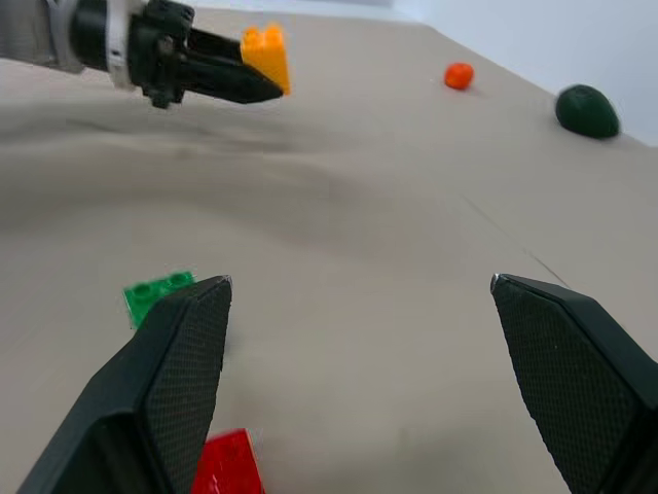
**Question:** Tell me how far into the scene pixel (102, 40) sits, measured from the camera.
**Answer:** Its depth is about 26.2 cm.

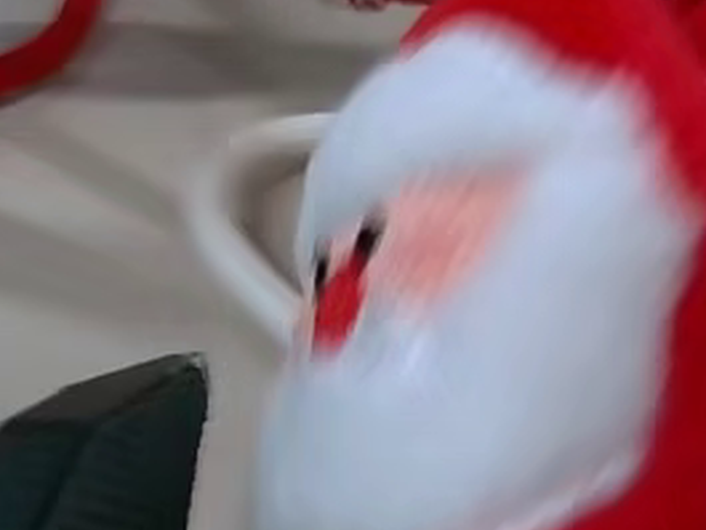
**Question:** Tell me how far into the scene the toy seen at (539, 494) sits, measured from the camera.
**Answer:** Its depth is about 7.2 cm.

